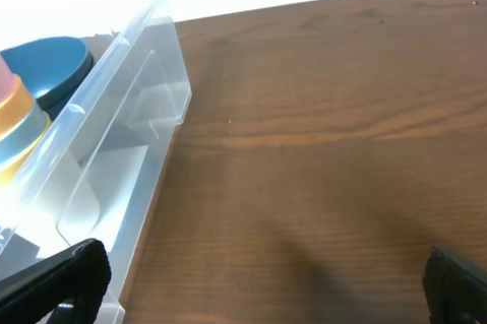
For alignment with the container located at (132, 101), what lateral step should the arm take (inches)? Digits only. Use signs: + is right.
-4.1
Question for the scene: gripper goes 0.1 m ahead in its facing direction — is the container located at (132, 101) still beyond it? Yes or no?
Yes.
